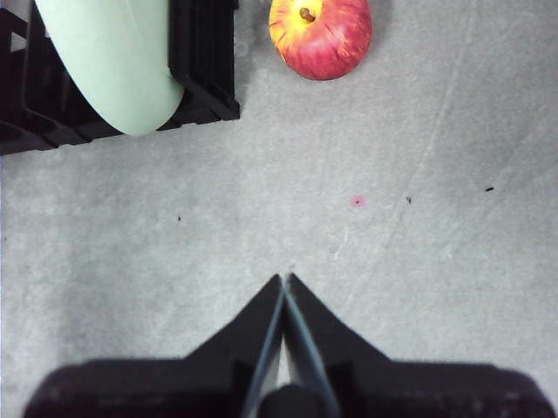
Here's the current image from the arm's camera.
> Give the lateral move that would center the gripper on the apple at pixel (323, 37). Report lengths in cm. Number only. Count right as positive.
2.5
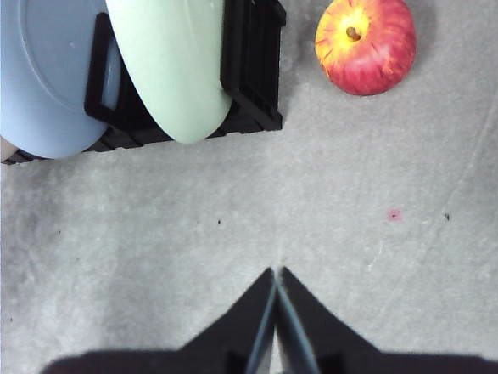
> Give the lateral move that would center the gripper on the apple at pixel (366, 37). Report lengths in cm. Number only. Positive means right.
6.2
